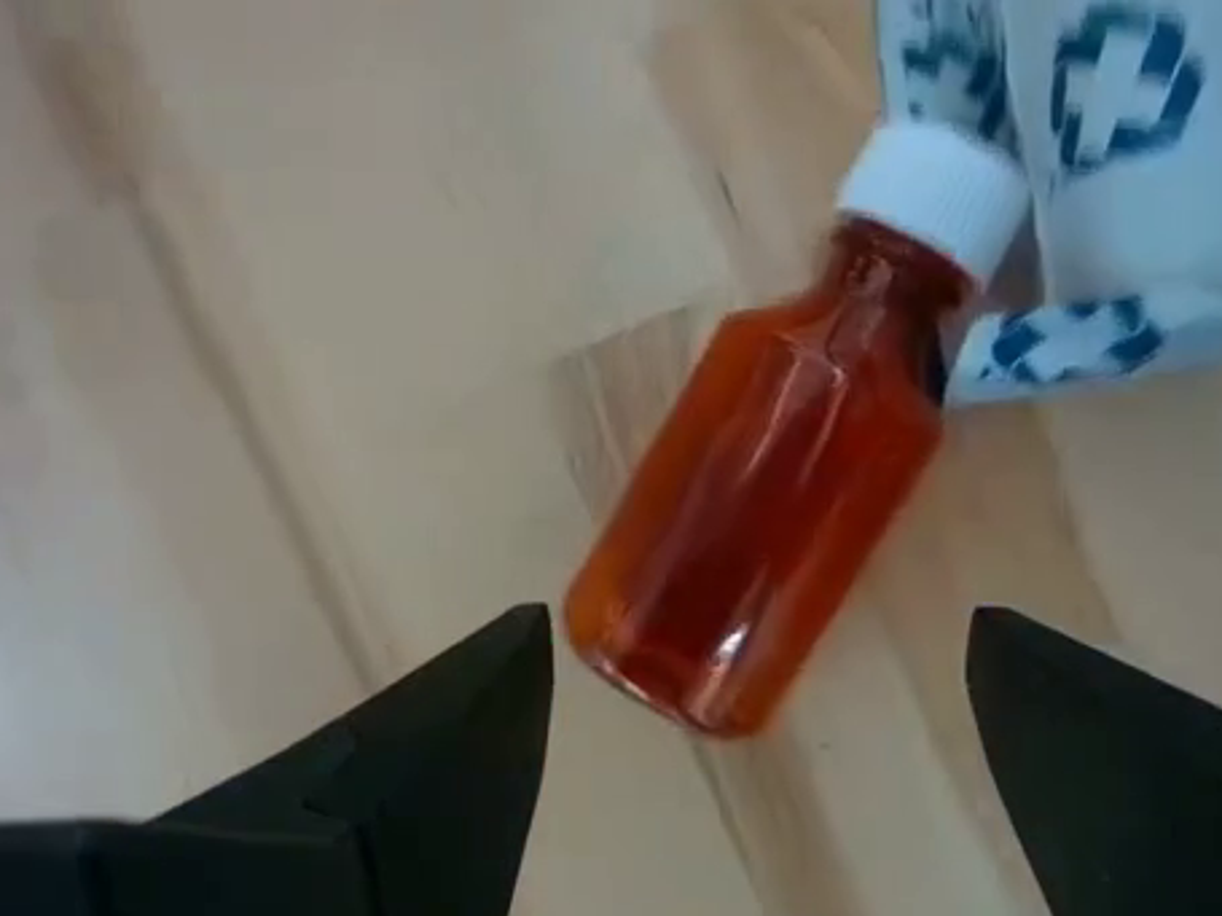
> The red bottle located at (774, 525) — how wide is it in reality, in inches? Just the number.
1.6
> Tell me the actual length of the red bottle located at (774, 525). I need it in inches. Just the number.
4.0
